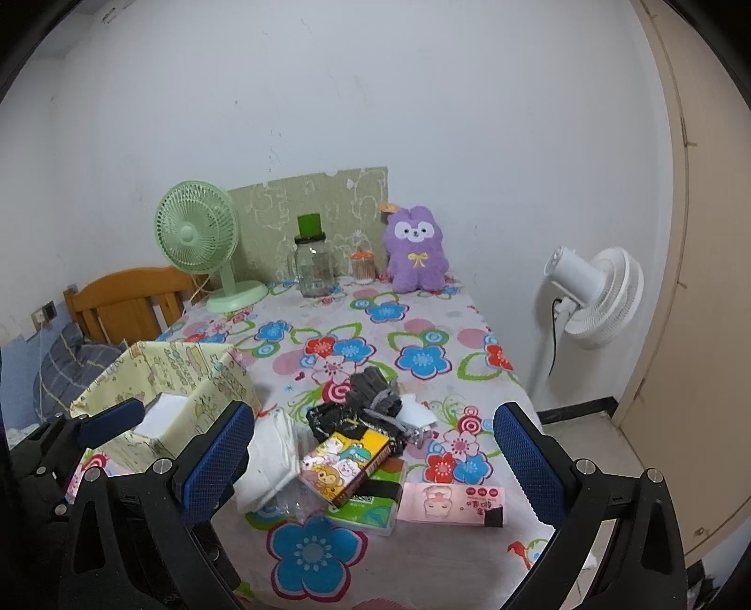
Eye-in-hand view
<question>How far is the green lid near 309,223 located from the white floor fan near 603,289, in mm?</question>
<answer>It's about 711 millimetres.</answer>
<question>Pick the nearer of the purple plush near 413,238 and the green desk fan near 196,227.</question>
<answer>The green desk fan, by the look of it.</answer>
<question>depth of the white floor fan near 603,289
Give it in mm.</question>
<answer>Around 533 millimetres.</answer>
